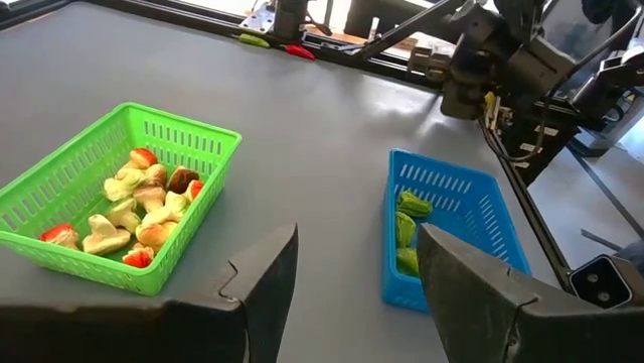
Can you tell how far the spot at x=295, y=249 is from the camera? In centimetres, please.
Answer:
9.9cm
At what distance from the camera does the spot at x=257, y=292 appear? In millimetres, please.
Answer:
66mm
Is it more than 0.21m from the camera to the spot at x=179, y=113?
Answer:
yes
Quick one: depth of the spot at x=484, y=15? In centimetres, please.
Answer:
40.2cm
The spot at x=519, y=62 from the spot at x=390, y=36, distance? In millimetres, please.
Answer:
233mm
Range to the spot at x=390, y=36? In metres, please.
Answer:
0.562m
